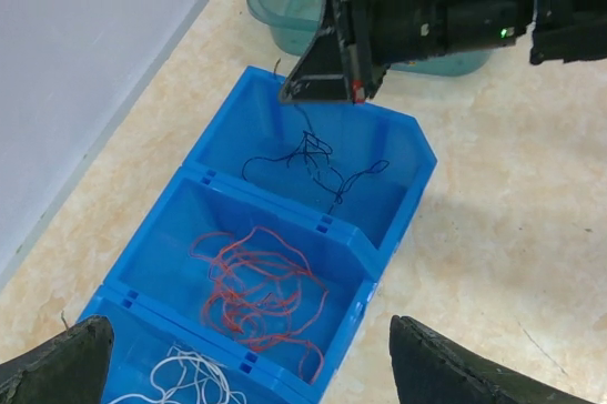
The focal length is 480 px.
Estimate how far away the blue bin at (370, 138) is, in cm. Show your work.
Physical span ≈ 24.7 cm
Edge pixels: (226, 98), (416, 210)
Span in the image = √((416 − 226)² + (210 − 98)²) = 221 px
Depth = focal length × physical span ÷ span in the image = 480 × 24.7 ÷ 221 = 53.6 cm
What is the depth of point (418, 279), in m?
0.548
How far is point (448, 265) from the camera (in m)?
0.549
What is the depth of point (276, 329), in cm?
54.6
